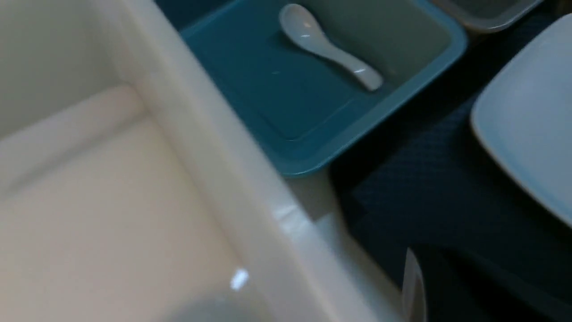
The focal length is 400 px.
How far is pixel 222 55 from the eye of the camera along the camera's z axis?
468 millimetres

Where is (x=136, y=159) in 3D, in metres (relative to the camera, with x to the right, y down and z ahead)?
(-0.144, -0.006, 0.387)

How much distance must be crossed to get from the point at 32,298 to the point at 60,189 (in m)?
0.096

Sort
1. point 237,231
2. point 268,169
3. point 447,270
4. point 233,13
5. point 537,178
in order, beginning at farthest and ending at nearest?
point 233,13, point 537,178, point 237,231, point 268,169, point 447,270

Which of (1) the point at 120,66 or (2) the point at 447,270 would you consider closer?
(2) the point at 447,270

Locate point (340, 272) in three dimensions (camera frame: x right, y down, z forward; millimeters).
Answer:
(29, 58, 221)

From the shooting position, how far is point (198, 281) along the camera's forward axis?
1.128 feet

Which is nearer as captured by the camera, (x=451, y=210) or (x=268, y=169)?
(x=268, y=169)

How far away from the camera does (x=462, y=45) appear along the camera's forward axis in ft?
1.206

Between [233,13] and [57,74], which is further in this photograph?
[233,13]

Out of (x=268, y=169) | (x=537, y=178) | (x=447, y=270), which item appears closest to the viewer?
(x=447, y=270)

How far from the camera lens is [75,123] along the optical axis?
400 millimetres

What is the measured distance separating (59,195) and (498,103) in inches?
17.44

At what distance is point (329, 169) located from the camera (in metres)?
0.396

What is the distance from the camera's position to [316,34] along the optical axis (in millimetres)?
474

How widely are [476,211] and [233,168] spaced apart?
25.2 cm

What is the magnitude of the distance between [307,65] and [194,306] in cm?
28.3

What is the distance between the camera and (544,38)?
46.5 cm

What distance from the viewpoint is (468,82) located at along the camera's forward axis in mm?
448

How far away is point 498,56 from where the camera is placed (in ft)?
1.525

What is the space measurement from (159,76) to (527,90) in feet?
1.257

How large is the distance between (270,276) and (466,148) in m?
0.247

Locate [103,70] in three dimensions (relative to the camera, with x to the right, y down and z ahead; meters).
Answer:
(-0.184, -0.096, 0.407)
